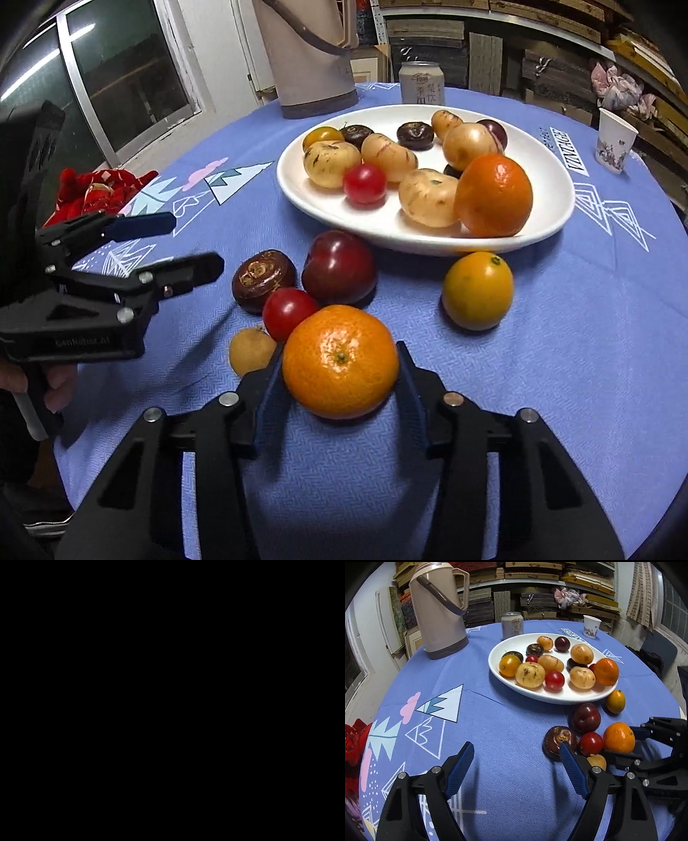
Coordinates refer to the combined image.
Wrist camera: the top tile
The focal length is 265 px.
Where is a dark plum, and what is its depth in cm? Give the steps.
Location: (339, 267)
Edge pixels: (306, 259), (375, 282)
Size in the image = √((375 - 306)² + (282 - 259)²) = 73 px
Real size ≈ 3.8 cm
Depth = focal length × real size / size in the image = 265 × 3.8 / 73 = 13.8 cm
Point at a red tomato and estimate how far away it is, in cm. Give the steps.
Location: (288, 313)
Edge pixels: (267, 329), (305, 291)
Size in the image = √((305 - 267)² + (329 - 291)²) = 54 px
Real size ≈ 2.7 cm
Depth = focal length × real size / size in the image = 265 × 2.7 / 54 = 13.2 cm
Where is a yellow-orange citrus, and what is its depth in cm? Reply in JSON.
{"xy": [477, 291], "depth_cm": 10.8}
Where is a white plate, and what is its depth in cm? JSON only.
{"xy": [555, 189], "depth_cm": 15.1}
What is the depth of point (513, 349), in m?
0.115
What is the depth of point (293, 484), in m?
0.095
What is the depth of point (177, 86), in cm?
90.9
